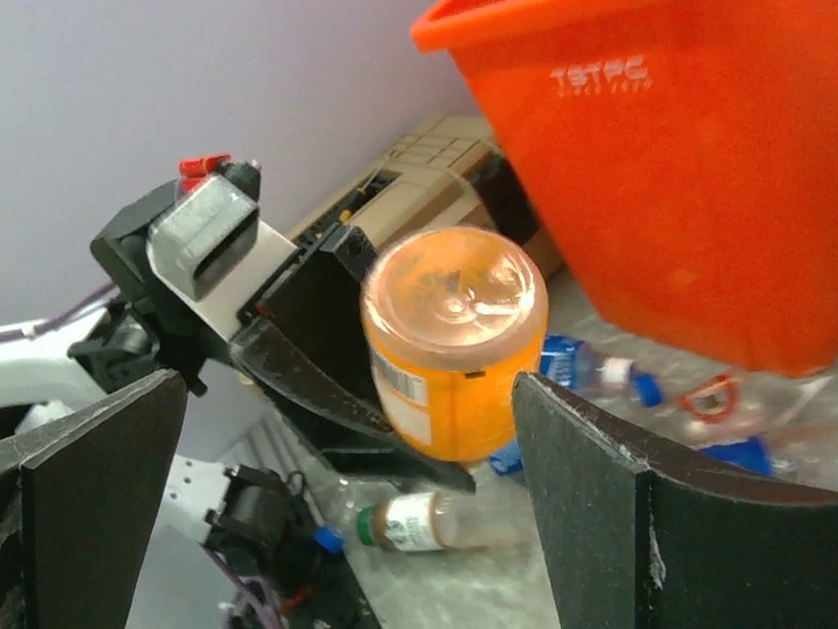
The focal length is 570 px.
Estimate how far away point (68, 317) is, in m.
0.415
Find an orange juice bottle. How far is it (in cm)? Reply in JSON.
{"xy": [455, 302], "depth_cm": 18.9}
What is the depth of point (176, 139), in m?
0.708
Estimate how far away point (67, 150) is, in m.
0.667
